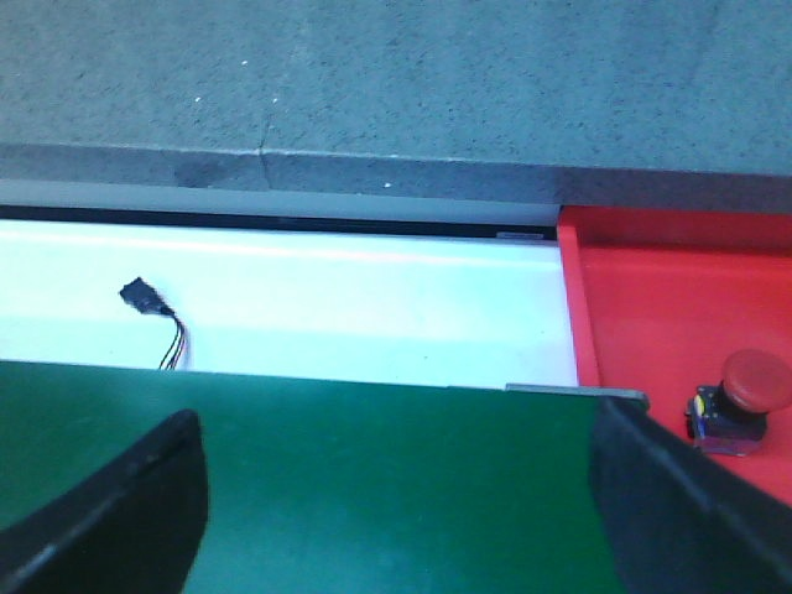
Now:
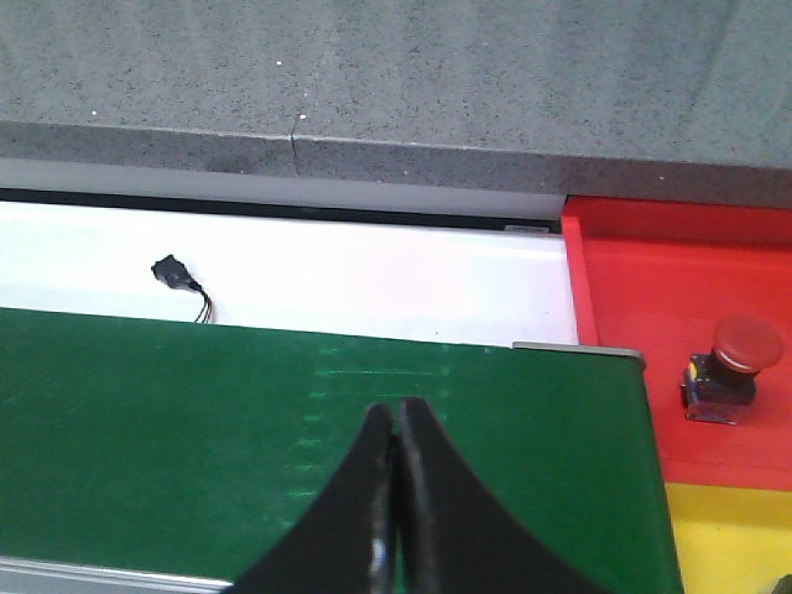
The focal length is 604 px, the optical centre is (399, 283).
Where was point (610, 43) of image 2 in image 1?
[606, 29]
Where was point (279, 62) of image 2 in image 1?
[244, 61]
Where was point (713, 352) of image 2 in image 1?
[722, 386]
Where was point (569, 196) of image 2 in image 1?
[565, 206]
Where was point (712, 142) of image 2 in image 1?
[718, 146]
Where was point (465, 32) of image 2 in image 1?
[449, 19]
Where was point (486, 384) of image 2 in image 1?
[479, 436]
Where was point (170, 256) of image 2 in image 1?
[138, 279]
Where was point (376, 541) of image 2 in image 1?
on the gripper
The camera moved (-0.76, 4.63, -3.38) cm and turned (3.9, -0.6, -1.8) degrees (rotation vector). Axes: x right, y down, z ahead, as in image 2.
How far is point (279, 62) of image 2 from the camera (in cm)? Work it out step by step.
Match in image 1: (244, 61)
Lens distortion: small
Corrected for the turn = (244, 61) rotated by (-3.9, 0.6, 1.8) degrees = (260, 103)
Disparity in y = 103 - 62 = 41 px
Pixels from centre = 103 - 283 = -180 px
Depth = (focal length * move down - pixels from centre * move ahead) / disparity = (604 * 4.63 - (-180) * (-3.38)) / 41 = (2796.52 - 608.4) / 41 = 2188.12 / 41 = 53.4 cm
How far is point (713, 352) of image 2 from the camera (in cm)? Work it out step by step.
Match in image 1: (722, 386)
Lens distortion: small
Corrected for the turn = (722, 386) rotated by (-3.9, 0.6, 1.8) degrees = (731, 440)
Disparity in y = 440 - 352 = 88 px
Pixels from centre = 440 - 283 = 157 px
Depth = (focal length * move down - pixels from centre * move ahead) / disparity = (604 * 4.63 - 157 * (-3.38)) / 88 = (2796.52 - (-530.66)) / 88 = 3327.18 / 88 = 37.8 cm
